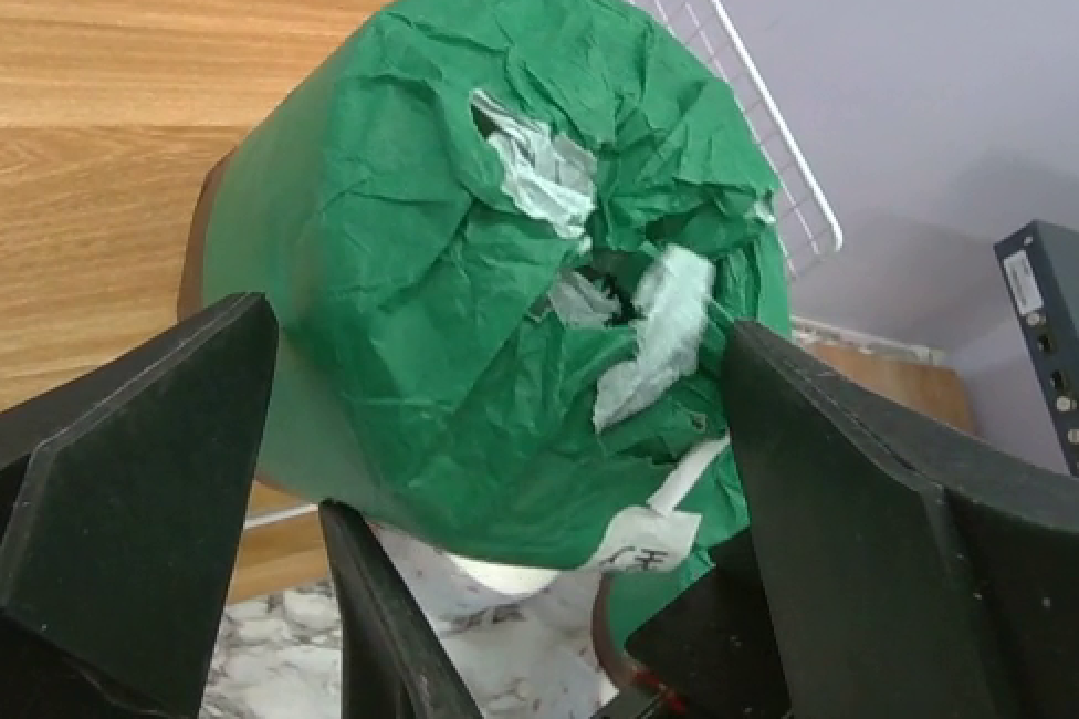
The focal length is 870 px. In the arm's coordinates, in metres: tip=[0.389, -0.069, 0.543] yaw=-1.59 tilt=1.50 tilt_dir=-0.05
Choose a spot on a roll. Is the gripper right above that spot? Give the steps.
Roll: pixel (503, 268)
Going straight down, the gripper lands at: (490, 343)
Error right in the picture ≈ -0.009 m
Error up in the picture ≈ 0.000 m
Picture right, in the arm's axes = (cos(yaw), sin(yaw)) = (cos(-1.59), sin(-1.59)) = (-0.019, -1.000)
Picture up, in the arm's axes = (-sin(yaw), cos(yaw)) = (1.000, -0.019)
Move = error right * picture right + error up * picture up = -0.009 * (-0.019, -1.000) + 0.000 * (1.000, -0.019) = (0.000, 0.009) m
Target = tip + move = (0.389, -0.069) + (0.000, 0.009) = (0.389, -0.060) m
Distance to move = sqrt(0.000^2 + 0.009^2) = 0.009 m
Lined up (within 0.02 m)? 0.009 < 0.02, so yes
